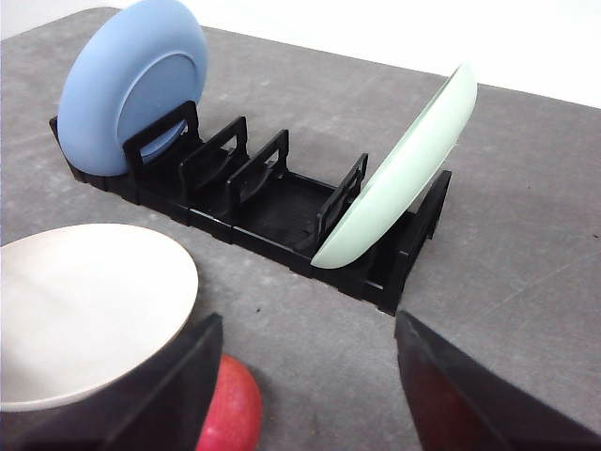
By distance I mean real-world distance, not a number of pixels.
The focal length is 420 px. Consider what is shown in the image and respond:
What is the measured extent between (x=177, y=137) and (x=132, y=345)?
0.260 metres

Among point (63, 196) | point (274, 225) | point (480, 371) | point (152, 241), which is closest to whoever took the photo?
point (480, 371)

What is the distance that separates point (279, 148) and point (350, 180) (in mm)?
96

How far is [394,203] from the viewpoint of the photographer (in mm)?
270

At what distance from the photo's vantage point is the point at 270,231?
1.415ft

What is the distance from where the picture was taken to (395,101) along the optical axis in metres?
0.630

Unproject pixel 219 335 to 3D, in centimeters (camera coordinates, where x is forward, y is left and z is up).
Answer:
(11.9, 2.5, -3.1)

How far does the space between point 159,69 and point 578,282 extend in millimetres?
437

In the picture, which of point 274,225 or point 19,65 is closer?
point 274,225

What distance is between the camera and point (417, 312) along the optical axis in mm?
368

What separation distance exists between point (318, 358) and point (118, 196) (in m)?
0.294

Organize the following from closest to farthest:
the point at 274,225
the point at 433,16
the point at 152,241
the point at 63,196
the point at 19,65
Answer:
the point at 152,241
the point at 274,225
the point at 63,196
the point at 433,16
the point at 19,65

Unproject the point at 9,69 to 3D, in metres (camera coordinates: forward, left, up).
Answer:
(0.701, 0.494, 0.255)

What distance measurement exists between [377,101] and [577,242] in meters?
0.332

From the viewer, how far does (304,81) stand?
2.222 feet

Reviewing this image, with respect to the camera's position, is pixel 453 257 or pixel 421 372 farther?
pixel 453 257

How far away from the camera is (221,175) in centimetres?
46.6

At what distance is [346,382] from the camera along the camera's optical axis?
32.3 centimetres

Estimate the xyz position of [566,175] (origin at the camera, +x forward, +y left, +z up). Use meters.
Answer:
(0.505, -0.305, 0.058)

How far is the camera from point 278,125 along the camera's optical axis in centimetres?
58.5

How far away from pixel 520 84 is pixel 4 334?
712mm

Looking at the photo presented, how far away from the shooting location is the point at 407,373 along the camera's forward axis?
11.2 centimetres

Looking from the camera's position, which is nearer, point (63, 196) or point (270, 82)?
point (63, 196)
